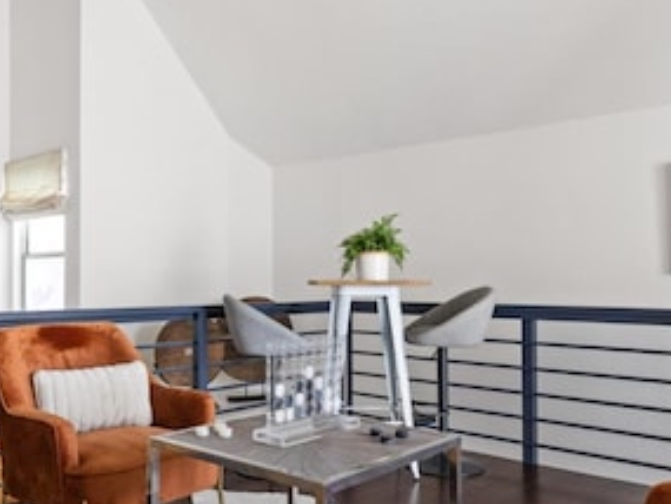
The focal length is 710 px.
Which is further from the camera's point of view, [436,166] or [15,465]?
[436,166]

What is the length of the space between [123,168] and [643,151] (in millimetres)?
3256

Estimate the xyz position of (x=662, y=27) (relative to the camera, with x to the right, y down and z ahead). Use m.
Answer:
(1.59, -1.11, 3.80)

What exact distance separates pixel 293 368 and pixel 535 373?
2.37 meters

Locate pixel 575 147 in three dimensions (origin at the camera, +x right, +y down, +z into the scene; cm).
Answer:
(137, -61, 439)

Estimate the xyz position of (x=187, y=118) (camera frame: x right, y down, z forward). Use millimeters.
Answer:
(-1160, -1016, 5363)

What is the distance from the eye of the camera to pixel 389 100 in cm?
481

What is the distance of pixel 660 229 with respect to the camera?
4.12m

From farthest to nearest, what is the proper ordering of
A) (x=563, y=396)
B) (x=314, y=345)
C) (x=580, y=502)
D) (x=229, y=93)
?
(x=229, y=93) → (x=563, y=396) → (x=580, y=502) → (x=314, y=345)

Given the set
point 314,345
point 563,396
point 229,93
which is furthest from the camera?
point 229,93

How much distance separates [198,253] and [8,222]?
156cm

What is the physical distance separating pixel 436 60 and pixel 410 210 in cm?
107

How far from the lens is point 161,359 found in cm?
437

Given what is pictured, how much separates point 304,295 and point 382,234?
6.30 feet

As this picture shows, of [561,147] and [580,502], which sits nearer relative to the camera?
[580,502]

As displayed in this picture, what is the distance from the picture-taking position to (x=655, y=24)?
380 centimetres

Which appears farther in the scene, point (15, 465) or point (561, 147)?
point (561, 147)

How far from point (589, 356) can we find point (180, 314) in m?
2.42

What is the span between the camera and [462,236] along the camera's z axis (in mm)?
4819

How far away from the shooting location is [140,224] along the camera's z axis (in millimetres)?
4966

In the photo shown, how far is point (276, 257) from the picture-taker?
580 cm

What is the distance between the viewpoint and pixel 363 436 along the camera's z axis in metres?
2.10

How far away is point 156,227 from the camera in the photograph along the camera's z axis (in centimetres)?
508
